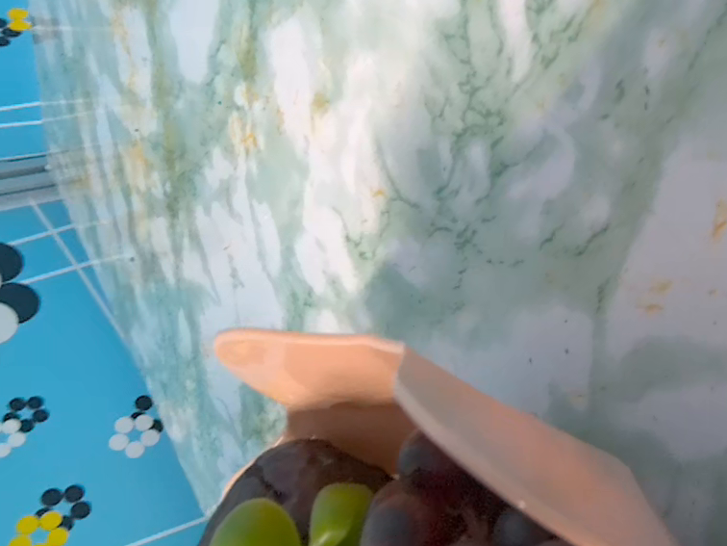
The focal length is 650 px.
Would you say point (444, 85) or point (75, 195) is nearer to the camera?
point (444, 85)

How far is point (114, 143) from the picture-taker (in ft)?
1.86

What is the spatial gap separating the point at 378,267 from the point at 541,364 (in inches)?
3.52

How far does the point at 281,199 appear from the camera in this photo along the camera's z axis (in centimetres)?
31.8

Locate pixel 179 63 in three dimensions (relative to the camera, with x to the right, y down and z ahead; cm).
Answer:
(-8.4, -9.9, 38.2)

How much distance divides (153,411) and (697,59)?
86.1 cm

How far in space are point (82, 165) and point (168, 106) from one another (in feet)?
1.04

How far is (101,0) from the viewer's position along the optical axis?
468mm

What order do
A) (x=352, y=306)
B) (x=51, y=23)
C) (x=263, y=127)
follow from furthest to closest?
(x=51, y=23) > (x=263, y=127) > (x=352, y=306)

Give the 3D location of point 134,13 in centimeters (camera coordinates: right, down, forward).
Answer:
(-11.3, -13.2, 42.0)

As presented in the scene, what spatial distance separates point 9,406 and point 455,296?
0.77 metres

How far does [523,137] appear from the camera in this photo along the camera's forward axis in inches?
6.31

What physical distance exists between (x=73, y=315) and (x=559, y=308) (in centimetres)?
83.9

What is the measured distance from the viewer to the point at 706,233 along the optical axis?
117mm

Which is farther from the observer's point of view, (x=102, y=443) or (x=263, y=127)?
(x=102, y=443)

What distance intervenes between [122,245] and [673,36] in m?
0.61

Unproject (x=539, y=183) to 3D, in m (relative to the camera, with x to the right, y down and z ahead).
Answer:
(0.044, -0.022, 0.160)

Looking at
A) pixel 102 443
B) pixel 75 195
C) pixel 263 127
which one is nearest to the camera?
pixel 263 127

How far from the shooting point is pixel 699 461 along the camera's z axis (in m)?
0.13

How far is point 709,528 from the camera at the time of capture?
0.449 feet

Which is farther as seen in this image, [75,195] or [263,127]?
[75,195]

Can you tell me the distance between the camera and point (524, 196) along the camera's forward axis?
0.17 metres

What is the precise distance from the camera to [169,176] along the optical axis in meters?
0.47
